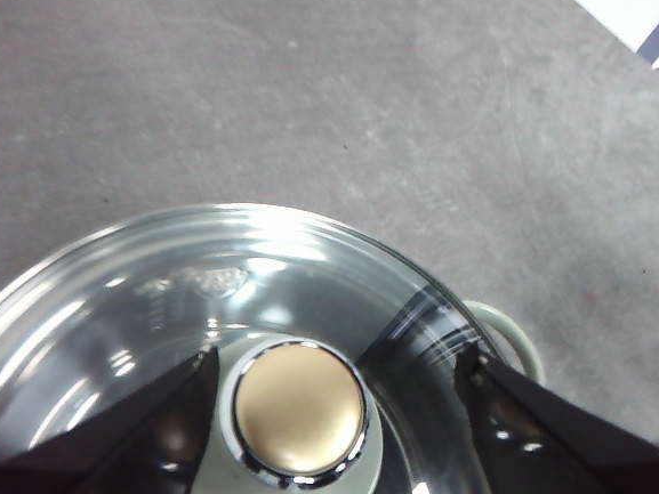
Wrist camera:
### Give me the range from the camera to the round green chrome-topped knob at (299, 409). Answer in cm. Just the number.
15.3

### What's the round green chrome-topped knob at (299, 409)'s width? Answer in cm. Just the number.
3.9

